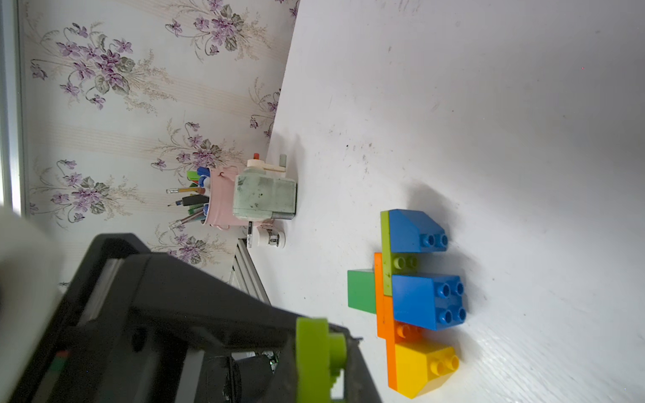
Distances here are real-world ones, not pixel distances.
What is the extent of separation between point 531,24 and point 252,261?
539mm

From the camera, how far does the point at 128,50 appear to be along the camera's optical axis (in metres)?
0.478

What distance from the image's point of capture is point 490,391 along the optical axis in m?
0.188

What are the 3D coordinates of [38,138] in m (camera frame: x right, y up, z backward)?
(-0.491, 0.102, -0.478)

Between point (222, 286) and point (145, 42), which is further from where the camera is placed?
point (145, 42)

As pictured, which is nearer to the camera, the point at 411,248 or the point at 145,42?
the point at 411,248

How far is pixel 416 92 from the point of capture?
25.1 cm

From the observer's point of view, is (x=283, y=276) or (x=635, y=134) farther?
(x=283, y=276)

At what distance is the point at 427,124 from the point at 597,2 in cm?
11.2

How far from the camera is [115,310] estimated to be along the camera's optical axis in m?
0.088

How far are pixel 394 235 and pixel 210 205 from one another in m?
0.344

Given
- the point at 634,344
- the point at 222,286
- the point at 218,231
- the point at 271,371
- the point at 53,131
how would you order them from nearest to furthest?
1. the point at 222,286
2. the point at 634,344
3. the point at 271,371
4. the point at 53,131
5. the point at 218,231

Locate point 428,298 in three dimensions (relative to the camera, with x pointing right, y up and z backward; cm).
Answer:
(7.1, -6.1, -19.4)

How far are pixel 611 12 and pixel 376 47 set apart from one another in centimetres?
18.8

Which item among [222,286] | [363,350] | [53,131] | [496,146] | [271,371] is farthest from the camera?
[53,131]

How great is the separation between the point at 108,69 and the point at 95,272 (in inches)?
21.13

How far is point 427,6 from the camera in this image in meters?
0.248

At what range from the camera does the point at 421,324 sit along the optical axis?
0.648ft

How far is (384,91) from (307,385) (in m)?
0.263

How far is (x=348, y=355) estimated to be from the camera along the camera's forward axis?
0.284 feet

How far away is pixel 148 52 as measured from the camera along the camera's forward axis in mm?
491

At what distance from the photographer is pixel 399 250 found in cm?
21.7

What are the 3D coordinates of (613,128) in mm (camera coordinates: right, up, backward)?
(147, 35, -145)
